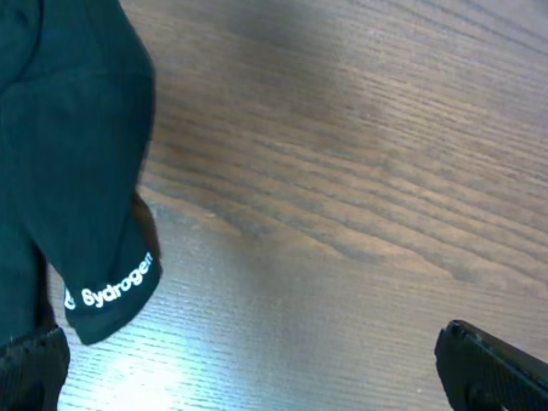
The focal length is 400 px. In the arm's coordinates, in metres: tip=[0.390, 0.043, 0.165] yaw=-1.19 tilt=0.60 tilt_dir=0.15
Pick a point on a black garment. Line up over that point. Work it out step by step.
Black garment: pixel (10, 78)
Going straight down, the gripper lands at: (212, 284)
Gap right in the image ≈ -0.131 m
Gap up in the image ≈ 0.128 m
Image right, in the arm's axes = (cos(yaw), sin(yaw)) = (cos(-1.19), sin(-1.19)) = (0.372, -0.928)
Image up, in the arm's axes = (-sin(yaw), cos(yaw)) = (0.928, 0.372)
Move = gap right × image right + gap up × image up = -0.131 × (0.372, -0.928) + 0.128 × (0.928, 0.372) = (0.070, 0.169) m
Goal = tip + move = (0.390, 0.043) + (0.070, 0.169) = (0.460, 0.212) m
Length of the move = √(0.070² + 0.169²) = 0.183 m
Lined up before moving (within 0.02 m)? 0.183 ≥ 0.02, so no
